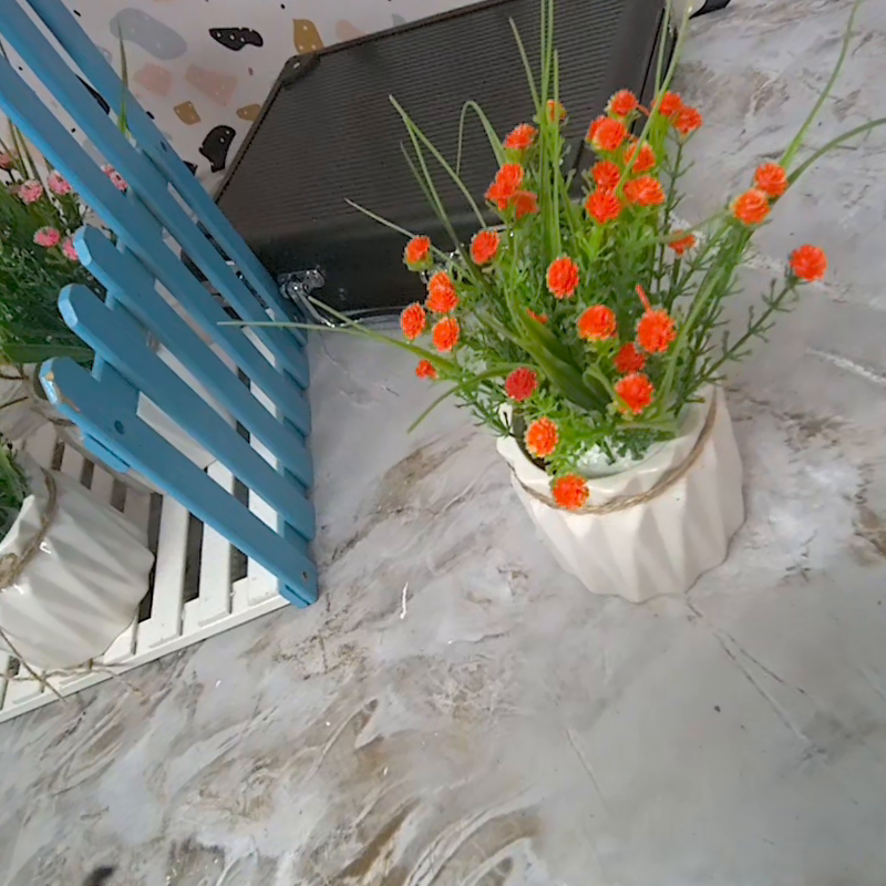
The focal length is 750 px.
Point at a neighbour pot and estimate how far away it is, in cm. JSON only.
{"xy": [645, 538], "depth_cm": 27.9}
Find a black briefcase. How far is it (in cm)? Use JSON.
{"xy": [320, 155], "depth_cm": 49.1}
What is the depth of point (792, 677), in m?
0.281
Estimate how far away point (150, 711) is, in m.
0.402
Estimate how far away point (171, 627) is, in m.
0.400
